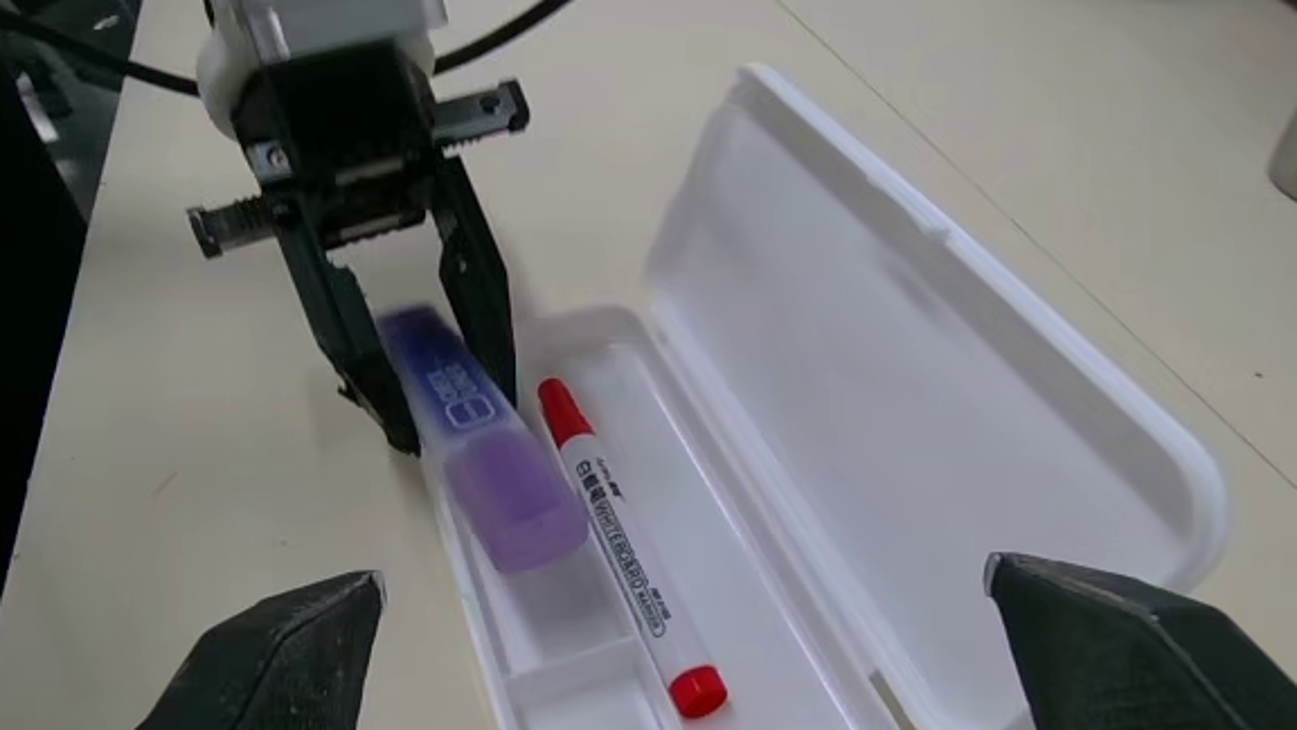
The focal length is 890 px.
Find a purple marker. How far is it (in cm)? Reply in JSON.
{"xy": [528, 519], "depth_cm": 22.0}
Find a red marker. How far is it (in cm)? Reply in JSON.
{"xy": [692, 679], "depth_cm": 21.9}
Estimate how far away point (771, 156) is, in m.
0.26
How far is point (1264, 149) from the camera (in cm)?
40.9
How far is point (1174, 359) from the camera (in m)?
0.31
